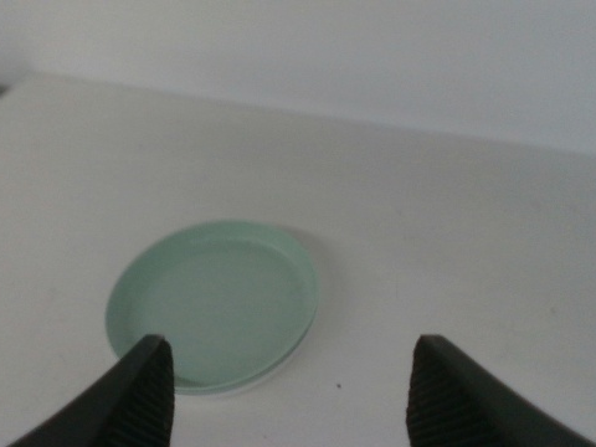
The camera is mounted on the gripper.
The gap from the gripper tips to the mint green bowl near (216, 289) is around 400 mm.
